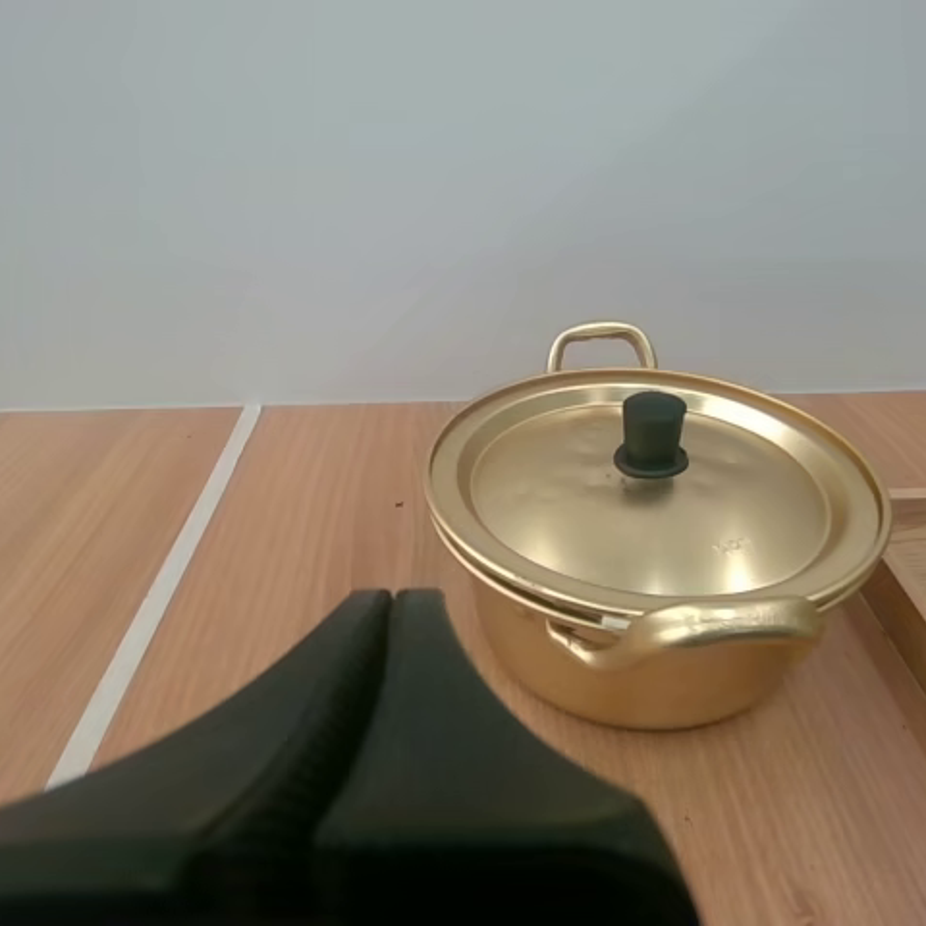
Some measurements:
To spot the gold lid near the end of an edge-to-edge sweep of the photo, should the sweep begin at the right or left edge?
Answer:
left
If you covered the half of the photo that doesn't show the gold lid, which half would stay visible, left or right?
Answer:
right
